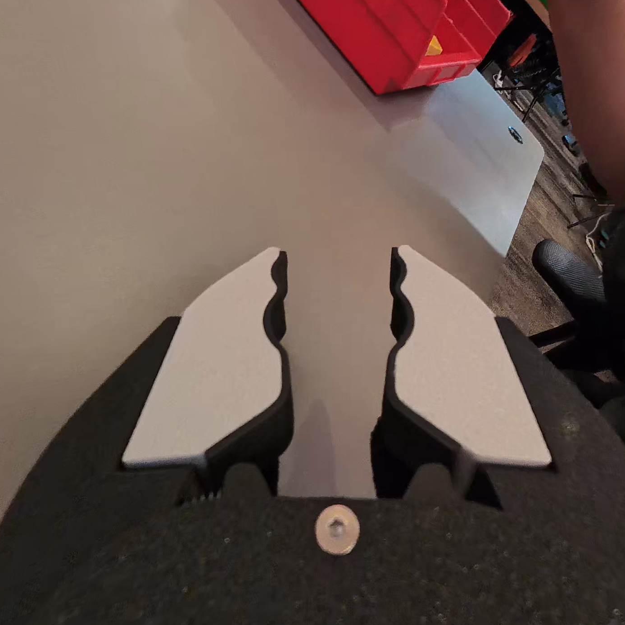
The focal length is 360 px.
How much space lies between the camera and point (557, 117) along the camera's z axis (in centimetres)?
334.8

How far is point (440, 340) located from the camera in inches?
3.31

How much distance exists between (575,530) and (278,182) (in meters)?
0.236

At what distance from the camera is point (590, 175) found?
118.42 inches

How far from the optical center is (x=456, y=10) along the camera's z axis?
41.3 cm

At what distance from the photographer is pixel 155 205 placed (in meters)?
0.196

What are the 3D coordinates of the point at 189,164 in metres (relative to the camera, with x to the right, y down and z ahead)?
(-0.072, -0.091, 0.215)

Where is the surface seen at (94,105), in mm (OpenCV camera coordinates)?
(-119, -116, 199)

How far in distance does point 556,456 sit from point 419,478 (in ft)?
0.080

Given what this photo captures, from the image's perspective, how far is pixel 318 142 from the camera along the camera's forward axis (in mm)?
282

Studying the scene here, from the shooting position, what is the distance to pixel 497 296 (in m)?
1.573

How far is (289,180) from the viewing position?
25.0 cm

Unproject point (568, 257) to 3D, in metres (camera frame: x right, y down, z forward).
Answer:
(0.321, -0.073, 0.422)

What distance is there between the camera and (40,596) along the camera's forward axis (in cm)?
5.4

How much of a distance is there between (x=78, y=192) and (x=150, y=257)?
0.044 meters
